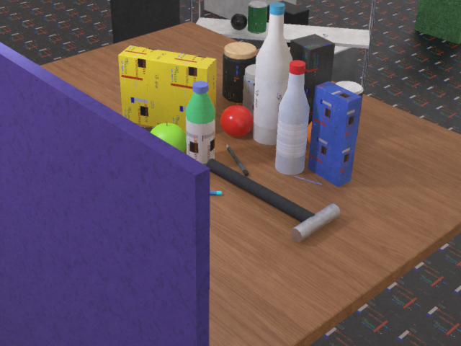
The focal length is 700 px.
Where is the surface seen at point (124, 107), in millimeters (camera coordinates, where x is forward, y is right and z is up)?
(1574, -238, 149)

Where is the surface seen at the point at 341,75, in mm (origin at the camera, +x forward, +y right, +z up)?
(3209, 508, 449)

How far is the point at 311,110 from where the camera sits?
4.972 feet

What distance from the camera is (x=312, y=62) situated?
1449 millimetres

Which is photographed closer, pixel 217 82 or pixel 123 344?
pixel 123 344

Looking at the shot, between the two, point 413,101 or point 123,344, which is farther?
point 413,101

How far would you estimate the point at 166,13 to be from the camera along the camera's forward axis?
2805 mm

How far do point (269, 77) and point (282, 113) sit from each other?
11.3 centimetres

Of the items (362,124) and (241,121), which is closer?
(241,121)

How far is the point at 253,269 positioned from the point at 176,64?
520mm

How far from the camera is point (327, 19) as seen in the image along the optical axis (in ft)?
15.672

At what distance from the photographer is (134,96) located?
1.552 metres

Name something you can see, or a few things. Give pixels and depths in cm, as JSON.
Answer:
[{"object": "bottle", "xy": [292, 123], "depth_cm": 135.5}]

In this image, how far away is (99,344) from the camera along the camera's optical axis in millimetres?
1063

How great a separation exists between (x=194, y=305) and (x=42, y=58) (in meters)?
3.583

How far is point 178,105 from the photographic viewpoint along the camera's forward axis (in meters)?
1.525

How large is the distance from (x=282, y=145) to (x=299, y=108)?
8.9 centimetres

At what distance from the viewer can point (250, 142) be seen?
60.12 inches
